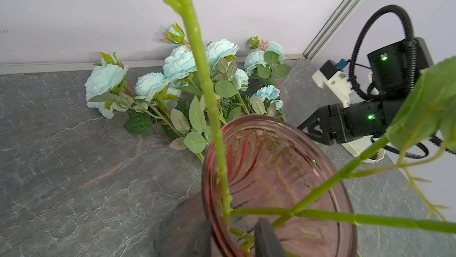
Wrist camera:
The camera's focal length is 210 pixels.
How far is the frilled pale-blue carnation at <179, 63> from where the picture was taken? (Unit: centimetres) 35.3 centimeters
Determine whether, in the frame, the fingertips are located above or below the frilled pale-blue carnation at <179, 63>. below
